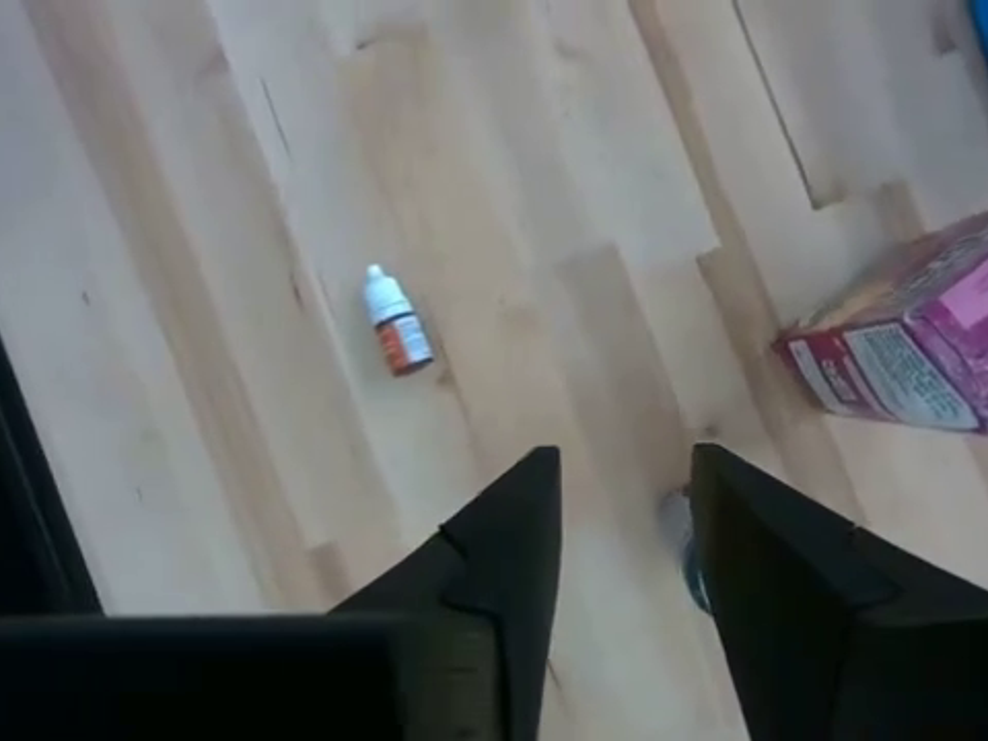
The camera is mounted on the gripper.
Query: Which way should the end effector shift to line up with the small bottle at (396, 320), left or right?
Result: left
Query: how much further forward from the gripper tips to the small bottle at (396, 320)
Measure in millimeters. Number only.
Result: 175
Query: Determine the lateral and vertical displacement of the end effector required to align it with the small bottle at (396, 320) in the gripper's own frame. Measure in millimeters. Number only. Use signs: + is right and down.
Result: (-86, 24)
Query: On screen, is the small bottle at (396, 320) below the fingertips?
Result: no
